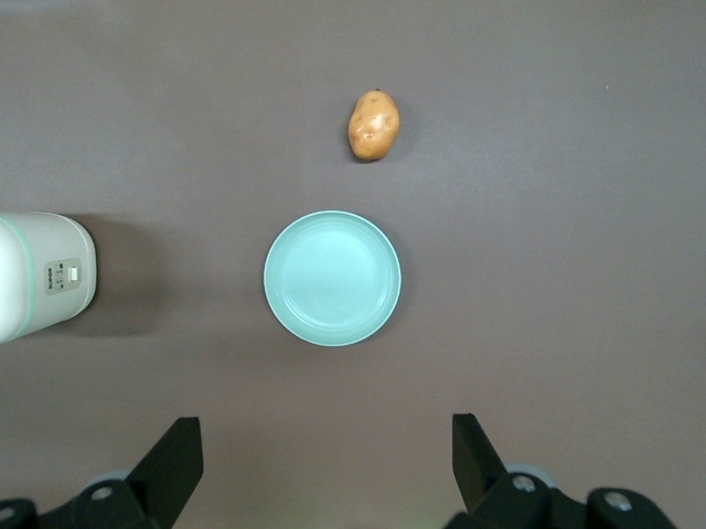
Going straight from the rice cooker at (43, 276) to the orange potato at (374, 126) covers 0.456 m.
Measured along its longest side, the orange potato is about 0.091 m.
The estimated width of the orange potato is 0.065 m.
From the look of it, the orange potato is 0.561 m from the camera.
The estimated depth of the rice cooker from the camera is 0.519 m.
